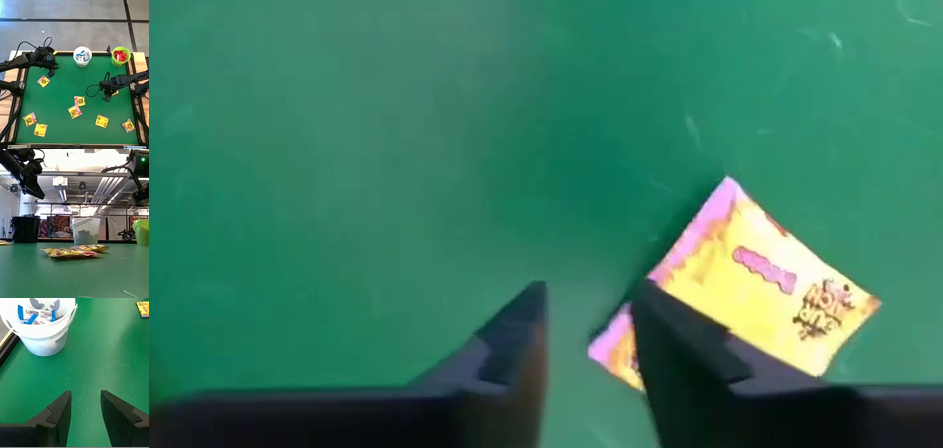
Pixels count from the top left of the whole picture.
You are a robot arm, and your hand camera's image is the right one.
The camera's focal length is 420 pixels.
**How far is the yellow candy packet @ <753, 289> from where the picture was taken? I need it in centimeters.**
That's 15 cm.

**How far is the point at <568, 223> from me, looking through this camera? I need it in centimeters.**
Looks like 15 cm.

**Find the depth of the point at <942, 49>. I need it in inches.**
Maybe 5 in.

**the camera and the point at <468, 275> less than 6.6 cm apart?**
Nope.

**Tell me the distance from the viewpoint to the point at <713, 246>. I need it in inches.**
Depth: 6 in.

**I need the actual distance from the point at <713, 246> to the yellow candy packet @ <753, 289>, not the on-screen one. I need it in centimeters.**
It comes to 2 cm.

